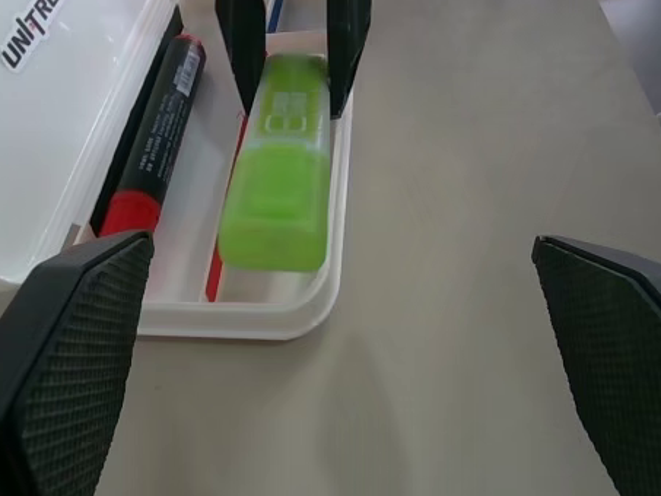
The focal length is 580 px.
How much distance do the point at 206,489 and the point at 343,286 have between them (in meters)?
0.072

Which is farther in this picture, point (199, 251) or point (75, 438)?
point (199, 251)

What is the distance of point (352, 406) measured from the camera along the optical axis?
168mm

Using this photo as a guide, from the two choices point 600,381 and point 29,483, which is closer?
point 29,483

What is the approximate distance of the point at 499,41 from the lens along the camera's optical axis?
0.827ft

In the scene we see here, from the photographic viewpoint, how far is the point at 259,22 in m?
0.204

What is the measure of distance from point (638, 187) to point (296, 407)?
0.138 meters

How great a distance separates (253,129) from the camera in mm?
181

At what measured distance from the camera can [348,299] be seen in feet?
0.613

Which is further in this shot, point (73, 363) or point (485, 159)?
point (485, 159)

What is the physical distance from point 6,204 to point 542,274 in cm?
16.0

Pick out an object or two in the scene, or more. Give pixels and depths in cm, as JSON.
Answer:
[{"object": "red marker", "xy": [151, 136], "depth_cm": 21.1}]

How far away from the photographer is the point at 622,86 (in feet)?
0.755

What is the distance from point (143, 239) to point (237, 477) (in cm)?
9.0

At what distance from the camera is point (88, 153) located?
0.209m

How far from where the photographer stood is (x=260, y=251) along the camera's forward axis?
0.529 ft

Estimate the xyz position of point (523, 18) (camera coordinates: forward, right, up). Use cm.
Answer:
(26.0, 8.8, 10.6)

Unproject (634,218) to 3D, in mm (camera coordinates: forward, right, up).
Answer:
(194, 101, 10)
